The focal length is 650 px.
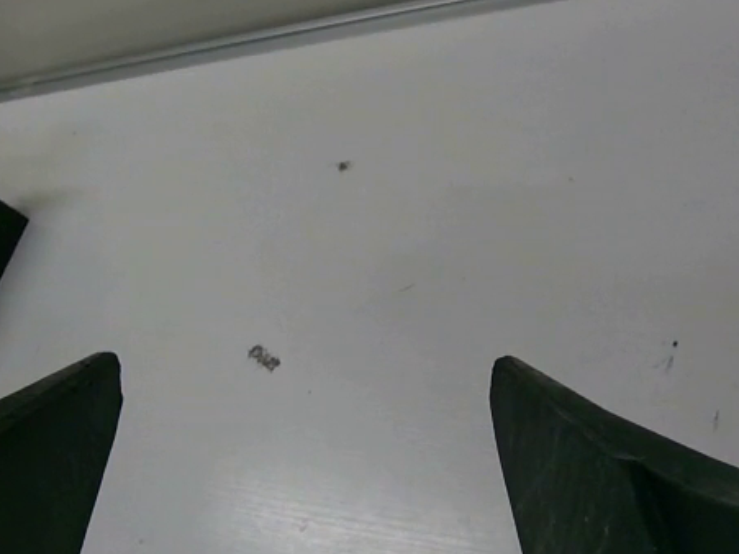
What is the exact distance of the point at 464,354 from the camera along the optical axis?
0.409 metres

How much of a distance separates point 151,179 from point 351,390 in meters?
0.315

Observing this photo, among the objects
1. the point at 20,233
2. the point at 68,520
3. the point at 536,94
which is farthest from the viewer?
the point at 20,233

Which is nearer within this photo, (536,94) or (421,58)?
(536,94)

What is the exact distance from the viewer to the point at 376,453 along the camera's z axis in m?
0.400

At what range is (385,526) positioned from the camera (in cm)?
37.7

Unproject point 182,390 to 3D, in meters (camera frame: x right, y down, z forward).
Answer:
(-0.141, 0.086, 0.477)

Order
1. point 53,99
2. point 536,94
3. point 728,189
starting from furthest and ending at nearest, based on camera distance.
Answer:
point 53,99, point 536,94, point 728,189

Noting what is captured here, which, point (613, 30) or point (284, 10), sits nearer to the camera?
point (613, 30)

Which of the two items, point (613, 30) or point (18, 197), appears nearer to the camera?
point (613, 30)

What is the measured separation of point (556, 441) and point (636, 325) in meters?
0.299

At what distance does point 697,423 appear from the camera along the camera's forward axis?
13.58 inches

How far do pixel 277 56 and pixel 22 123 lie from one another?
0.355 m

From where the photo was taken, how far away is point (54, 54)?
0.779m

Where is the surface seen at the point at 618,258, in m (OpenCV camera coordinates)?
(0.151, -0.011, 0.402)

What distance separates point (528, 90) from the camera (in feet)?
1.599

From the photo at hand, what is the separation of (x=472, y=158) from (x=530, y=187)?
2.05 inches

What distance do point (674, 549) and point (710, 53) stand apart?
459mm

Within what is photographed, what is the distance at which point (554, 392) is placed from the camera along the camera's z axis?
11.8 centimetres

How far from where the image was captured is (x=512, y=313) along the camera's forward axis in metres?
0.411

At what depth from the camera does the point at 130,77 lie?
0.700 meters

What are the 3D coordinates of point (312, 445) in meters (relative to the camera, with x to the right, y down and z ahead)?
(-0.038, 0.110, 0.418)

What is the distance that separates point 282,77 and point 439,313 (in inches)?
11.83
